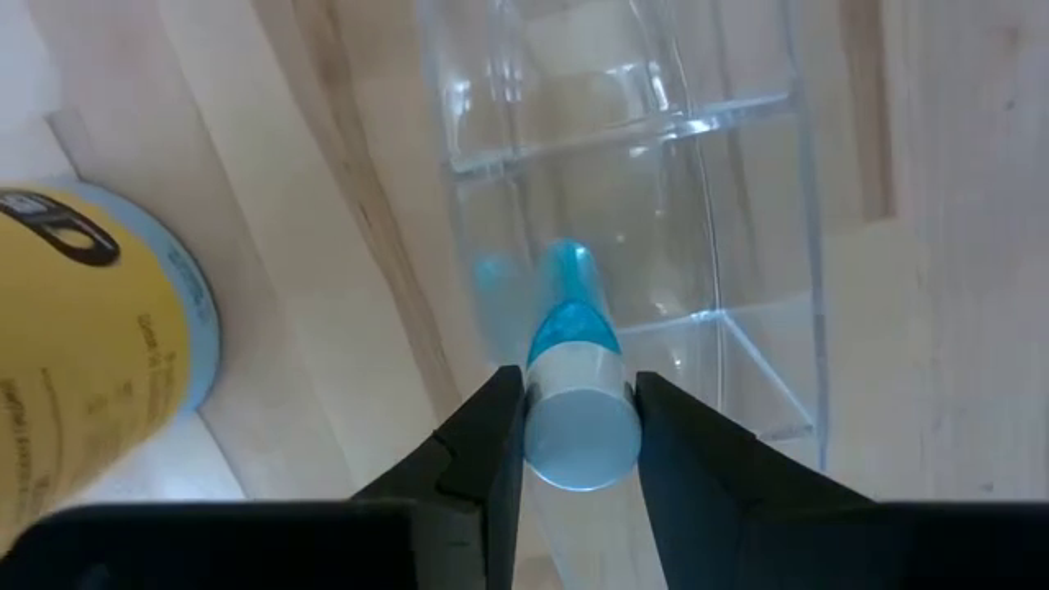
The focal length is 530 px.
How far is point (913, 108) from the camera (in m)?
0.160
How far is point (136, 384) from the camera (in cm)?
16.3
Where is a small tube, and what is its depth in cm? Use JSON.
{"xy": [571, 402], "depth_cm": 9.2}
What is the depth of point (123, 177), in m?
0.190
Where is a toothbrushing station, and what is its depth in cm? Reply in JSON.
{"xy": [658, 246], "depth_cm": 18.0}
